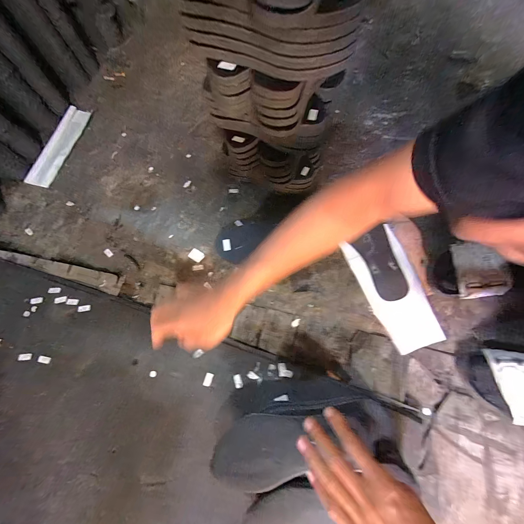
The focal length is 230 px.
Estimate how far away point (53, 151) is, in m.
0.676
